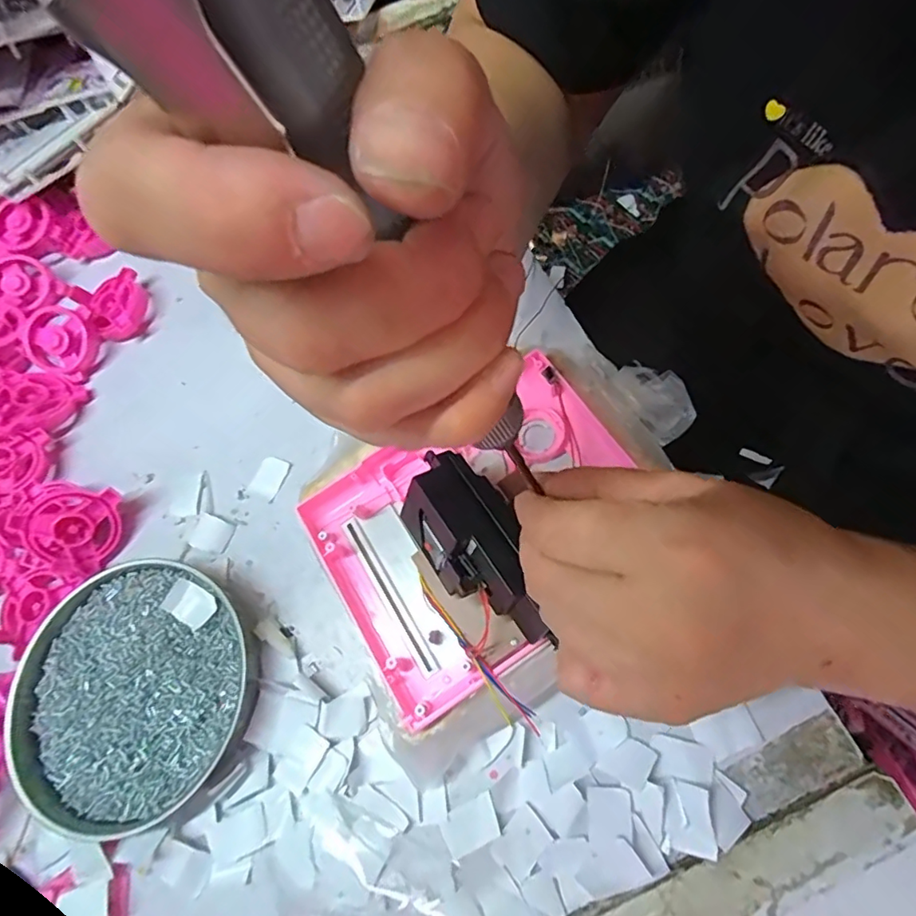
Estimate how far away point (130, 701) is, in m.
0.295
